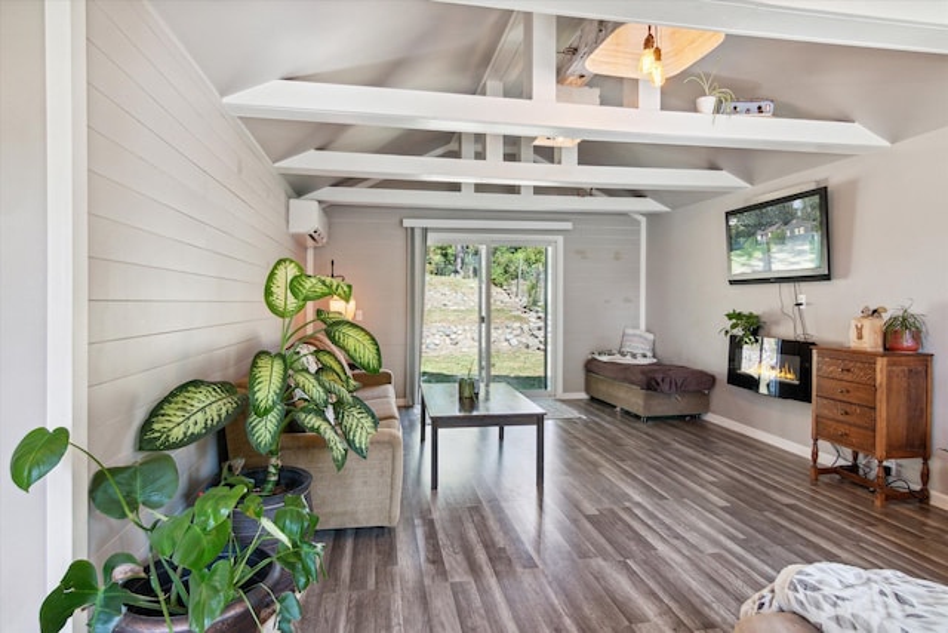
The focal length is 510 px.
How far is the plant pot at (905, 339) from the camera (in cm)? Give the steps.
Edge pixels: (885, 340), (921, 340)
Real size ~ 24.6 cm
Size in the image = 921 - 885 = 36 px
Distance from the camera = focal length * real size / size in the image = 510 * 24.6 / 36 = 348.5 cm
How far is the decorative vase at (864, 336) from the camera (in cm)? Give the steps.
Edge pixels: (849, 333), (883, 333)
Real size ~ 24.2 cm
Size in the image = 883 - 849 = 34 px
Distance from the camera = focal length * real size / size in the image = 510 * 24.2 / 34 = 363.0 cm
